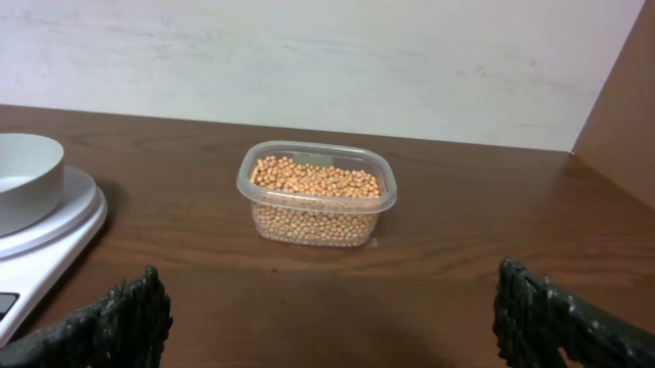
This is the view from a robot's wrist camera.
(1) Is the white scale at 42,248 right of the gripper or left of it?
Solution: Left.
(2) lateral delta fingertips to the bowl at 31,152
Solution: 11.1 inches left.
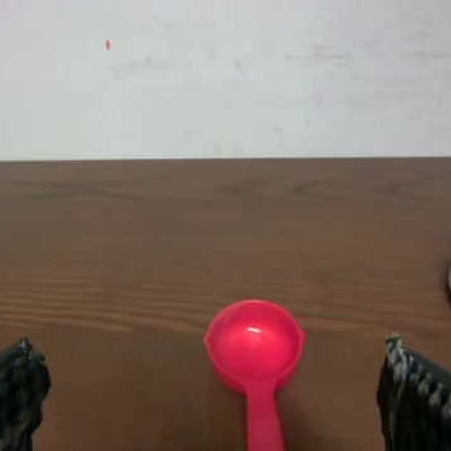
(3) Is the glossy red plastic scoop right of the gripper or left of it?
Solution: Right.
